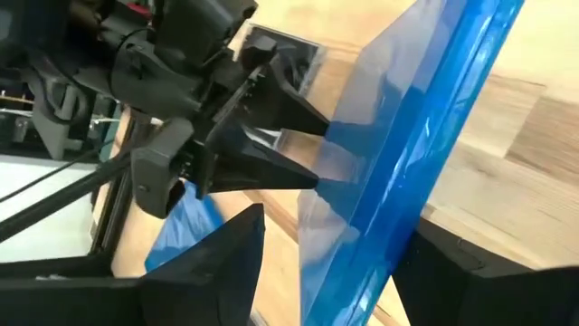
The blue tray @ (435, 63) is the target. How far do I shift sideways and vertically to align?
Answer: 2.6 cm to the right; 5.3 cm up.
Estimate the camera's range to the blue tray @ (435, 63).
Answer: 7.6 cm.
